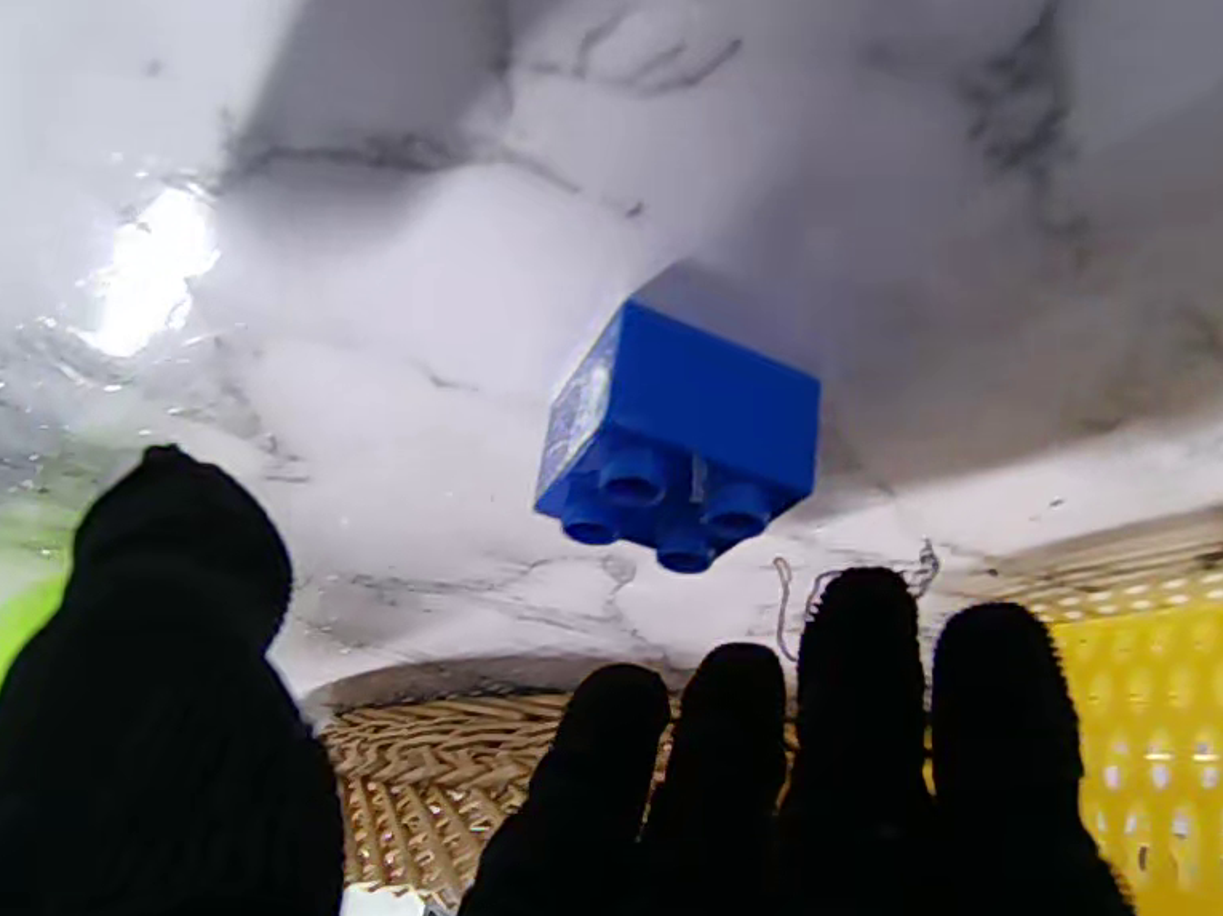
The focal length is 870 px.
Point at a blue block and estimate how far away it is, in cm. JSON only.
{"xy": [683, 437], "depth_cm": 11.4}
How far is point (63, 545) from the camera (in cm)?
24.0
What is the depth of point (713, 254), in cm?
10.7
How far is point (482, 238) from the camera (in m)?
0.11
